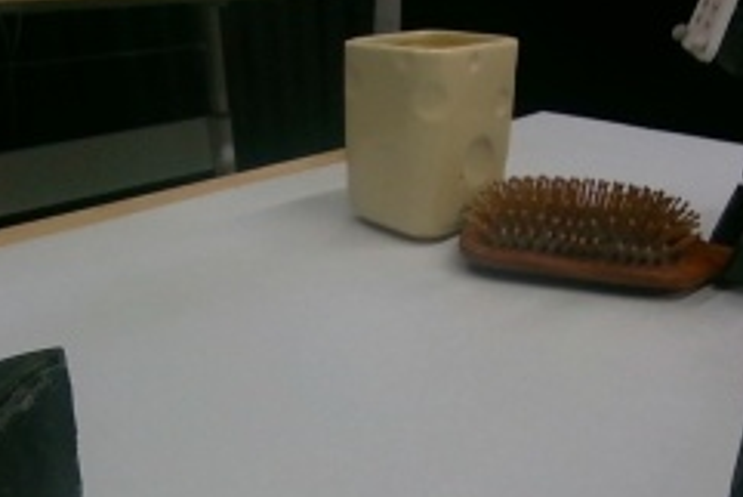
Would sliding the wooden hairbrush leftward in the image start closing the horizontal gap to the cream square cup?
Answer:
Yes
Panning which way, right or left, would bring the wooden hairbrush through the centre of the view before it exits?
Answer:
Right
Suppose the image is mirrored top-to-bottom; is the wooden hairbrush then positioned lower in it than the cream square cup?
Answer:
No
